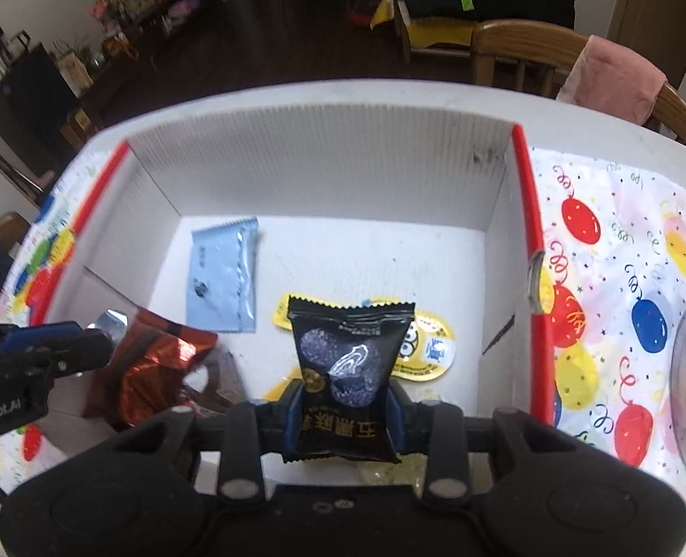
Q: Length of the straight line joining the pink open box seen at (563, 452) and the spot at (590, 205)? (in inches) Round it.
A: Not in this picture.
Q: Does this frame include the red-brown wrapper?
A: Yep.
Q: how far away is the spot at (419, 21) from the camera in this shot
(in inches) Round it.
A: ~53 inches.
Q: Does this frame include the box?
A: Yep.
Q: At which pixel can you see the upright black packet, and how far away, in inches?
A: (348, 356), 5 inches
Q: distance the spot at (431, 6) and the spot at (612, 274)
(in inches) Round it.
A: ~63 inches.
